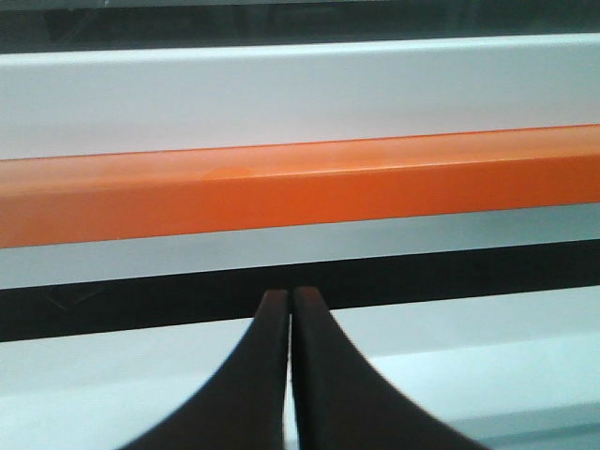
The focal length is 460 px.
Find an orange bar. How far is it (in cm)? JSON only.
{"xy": [73, 199], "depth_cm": 16.2}
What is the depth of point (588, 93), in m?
0.188
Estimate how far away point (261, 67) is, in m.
0.165
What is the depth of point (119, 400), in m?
0.201
